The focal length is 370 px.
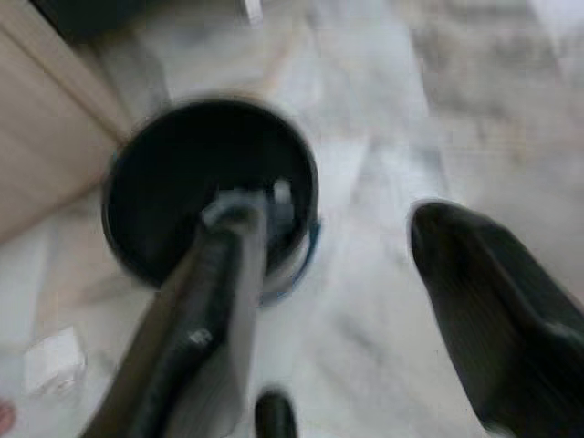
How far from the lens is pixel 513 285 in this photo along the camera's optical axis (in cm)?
6.0

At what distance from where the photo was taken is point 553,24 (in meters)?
0.86

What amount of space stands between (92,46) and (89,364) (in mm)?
717

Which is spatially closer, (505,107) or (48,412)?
(48,412)

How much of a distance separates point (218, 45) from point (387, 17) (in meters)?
0.41

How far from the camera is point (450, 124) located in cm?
79.8

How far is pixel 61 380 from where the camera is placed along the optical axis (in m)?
0.66

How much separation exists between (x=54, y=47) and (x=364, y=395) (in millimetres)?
708

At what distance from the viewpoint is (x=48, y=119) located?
52.5 cm

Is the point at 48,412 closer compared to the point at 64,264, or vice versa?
the point at 48,412

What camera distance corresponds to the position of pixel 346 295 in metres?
0.69

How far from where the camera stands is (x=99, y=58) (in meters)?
0.88

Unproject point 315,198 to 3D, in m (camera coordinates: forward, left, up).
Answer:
(0.452, -0.032, 0.020)

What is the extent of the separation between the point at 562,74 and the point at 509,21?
0.17 metres

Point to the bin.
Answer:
(211, 182)

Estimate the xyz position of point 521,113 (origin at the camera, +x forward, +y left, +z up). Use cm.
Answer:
(81.0, -51.5, 22.3)

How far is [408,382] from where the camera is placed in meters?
0.64

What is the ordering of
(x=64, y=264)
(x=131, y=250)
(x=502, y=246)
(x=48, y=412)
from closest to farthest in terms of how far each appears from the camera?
1. (x=502, y=246)
2. (x=131, y=250)
3. (x=48, y=412)
4. (x=64, y=264)
